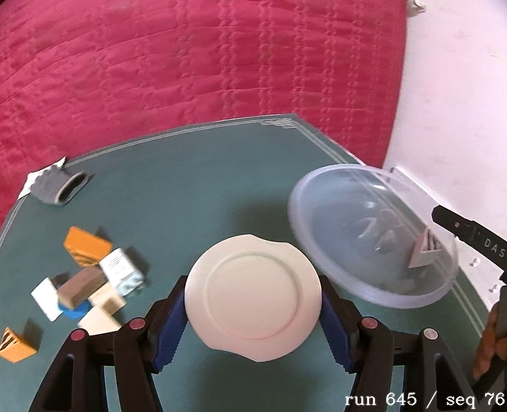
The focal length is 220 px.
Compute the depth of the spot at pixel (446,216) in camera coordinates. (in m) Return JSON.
{"result_m": 0.157}
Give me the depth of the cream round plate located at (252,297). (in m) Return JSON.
{"result_m": 0.095}
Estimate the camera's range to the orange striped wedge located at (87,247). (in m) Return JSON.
{"result_m": 0.201}
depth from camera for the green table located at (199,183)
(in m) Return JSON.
{"result_m": 0.325}
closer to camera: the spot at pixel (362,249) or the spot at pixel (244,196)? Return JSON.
{"result": "spot at pixel (362,249)"}
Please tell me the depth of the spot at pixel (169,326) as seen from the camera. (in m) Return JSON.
{"result_m": 0.072}
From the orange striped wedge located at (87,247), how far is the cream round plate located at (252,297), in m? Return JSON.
{"result_m": 0.217}
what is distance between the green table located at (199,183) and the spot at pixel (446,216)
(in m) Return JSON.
{"result_m": 0.319}
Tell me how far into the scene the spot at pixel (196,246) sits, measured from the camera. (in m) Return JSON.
{"result_m": 0.237}
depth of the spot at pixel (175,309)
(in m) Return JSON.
{"result_m": 0.082}
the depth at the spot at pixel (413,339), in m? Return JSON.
{"result_m": 0.058}
